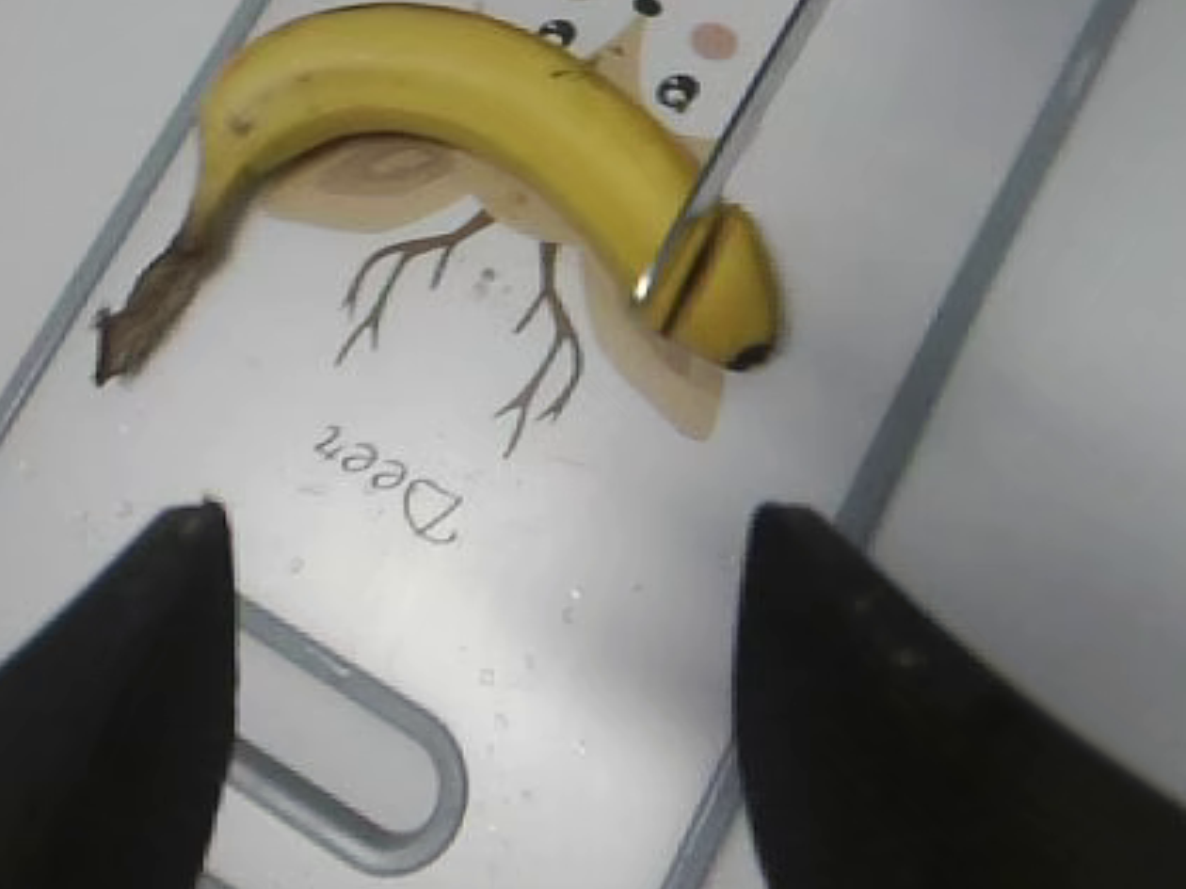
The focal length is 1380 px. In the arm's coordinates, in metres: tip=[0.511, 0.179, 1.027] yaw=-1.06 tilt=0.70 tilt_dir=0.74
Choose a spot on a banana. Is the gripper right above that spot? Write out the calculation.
Banana: at (450, 119)
Spot straight below the gripper: (643, 677)
Offset right in the picture ≈ -0.044 m
Offset up in the picture ≈ 0.137 m
Picture right, in the arm's axes = (cos(yaw), sin(yaw)) = (cos(-1.06), sin(-1.06)) = (0.489, -0.872)
Picture up, in the arm's axes = (-sin(yaw), cos(yaw)) = (0.872, 0.489)
Move = offset right × picture right + offset up × picture up = -0.044 × (0.489, -0.872) + 0.137 × (0.872, 0.489) = (0.098, 0.105) m
New position = tip + move = (0.511, 0.179) + (0.098, 0.105) = (0.609, 0.284) m
Distance to move = √(0.098² + 0.105²) = 0.144 m
Lined up (within 0.02 m)? 0.144 ≥ 0.02, so no
